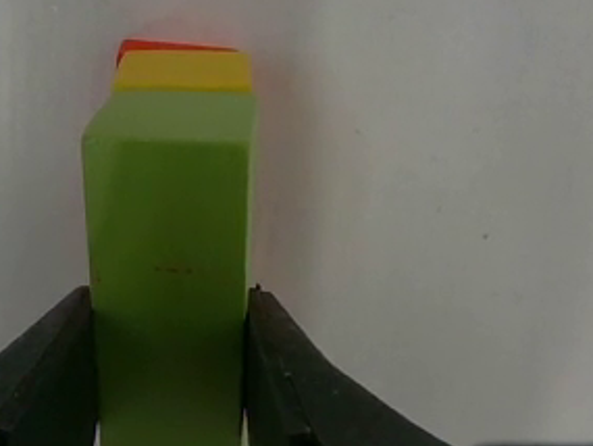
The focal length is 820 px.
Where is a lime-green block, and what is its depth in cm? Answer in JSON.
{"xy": [165, 151], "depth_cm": 11.7}
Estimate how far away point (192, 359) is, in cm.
13.3
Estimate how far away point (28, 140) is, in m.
0.184
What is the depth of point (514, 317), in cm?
20.2
